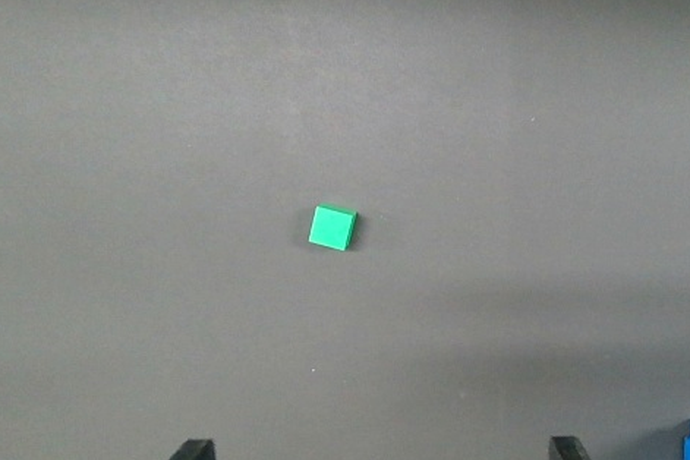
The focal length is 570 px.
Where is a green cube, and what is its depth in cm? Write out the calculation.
Pixel: (331, 227)
Endpoints: (311, 221), (353, 232)
Size in the image = √((353 − 311)² + (232 − 221)²) = 43 px
True size ≈ 4.4 cm
Distance from the camera = focal length × true size ÷ size in the image = 570 × 4.4 ÷ 43 = 58.3 cm
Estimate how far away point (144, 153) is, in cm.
56.3
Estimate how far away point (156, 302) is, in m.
0.59
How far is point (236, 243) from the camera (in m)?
0.58
